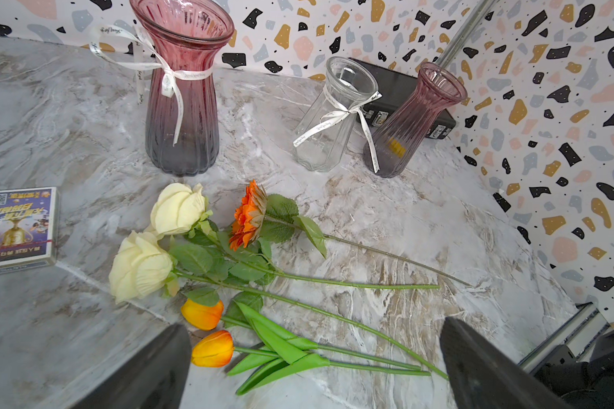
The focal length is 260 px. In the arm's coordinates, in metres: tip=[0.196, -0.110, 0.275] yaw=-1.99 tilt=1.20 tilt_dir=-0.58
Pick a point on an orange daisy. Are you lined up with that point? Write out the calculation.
Orange daisy: at (248, 214)
Where the gripper would land if lowered straight down: (224, 393)
Offset right in the picture ≈ -0.015 m, ignoring height (the point only appears right of the landing spot because of the viewpoint)
Offset up in the picture ≈ 0.167 m
Picture right, in the arm's axes = (cos(yaw), sin(yaw)) = (cos(-1.99), sin(-1.99)) = (-0.407, -0.913)
Picture up, in the arm's axes = (-sin(yaw), cos(yaw)) = (0.913, -0.407)
Move = offset right × picture right + offset up × picture up = -0.015 × (-0.407, -0.913) + 0.167 × (0.913, -0.407) = (0.159, -0.054) m
Goal = tip + move = (0.196, -0.110) + (0.159, -0.054) = (0.355, -0.164) m
Distance to move = √(0.159² + (-0.054)²) = 0.168 m
Lined up (within 0.02 m)? 0.168 ≥ 0.02, so no
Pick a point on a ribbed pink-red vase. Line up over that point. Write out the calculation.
Ribbed pink-red vase: at (186, 22)
Where the gripper would land if lowered straight down: (224, 393)
Offset right in the picture ≈ -0.131 m
Offset up in the picture ≈ 0.297 m
Picture right, in the arm's axes = (cos(yaw), sin(yaw)) = (cos(-1.99), sin(-1.99)) = (-0.407, -0.913)
Picture up, in the arm's axes = (-sin(yaw), cos(yaw)) = (0.913, -0.407)
Move = offset right × picture right + offset up × picture up = -0.131 × (-0.407, -0.913) + 0.297 × (0.913, -0.407) = (0.324, -0.001) m
Goal = tip + move = (0.196, -0.110) + (0.324, -0.001) = (0.520, -0.111) m
Distance to move = √(0.324² + (-0.001)²) = 0.324 m
Lined up before moving (within 0.02 m)? 0.324 ≥ 0.02, so no
